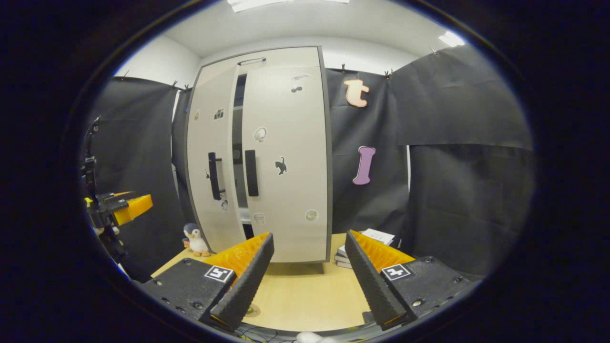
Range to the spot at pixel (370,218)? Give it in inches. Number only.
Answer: 39.1
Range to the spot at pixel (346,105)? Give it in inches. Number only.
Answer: 35.0
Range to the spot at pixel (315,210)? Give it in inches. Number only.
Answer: 17.8
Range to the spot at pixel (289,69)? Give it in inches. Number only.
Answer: 15.1
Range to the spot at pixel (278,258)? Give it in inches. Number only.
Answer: 19.0
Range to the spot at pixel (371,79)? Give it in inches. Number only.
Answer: 33.0
